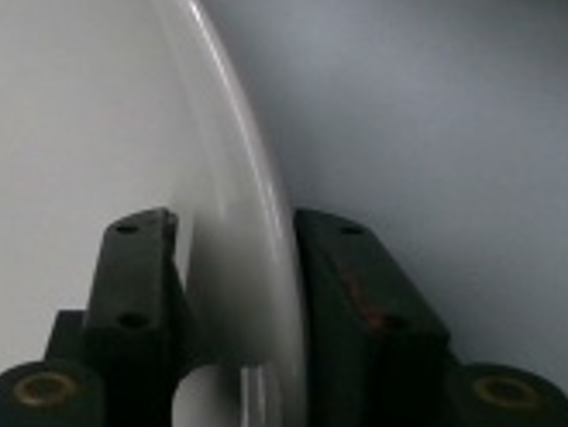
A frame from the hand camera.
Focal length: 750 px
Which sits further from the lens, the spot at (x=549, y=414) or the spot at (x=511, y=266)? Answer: spot at (x=511, y=266)
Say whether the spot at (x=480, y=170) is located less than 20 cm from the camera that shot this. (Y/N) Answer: Y
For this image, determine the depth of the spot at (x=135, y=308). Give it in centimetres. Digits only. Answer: 7.4
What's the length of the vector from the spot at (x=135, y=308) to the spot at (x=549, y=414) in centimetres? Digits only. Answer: 3.9
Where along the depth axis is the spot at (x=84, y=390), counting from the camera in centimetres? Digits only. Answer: 6.5
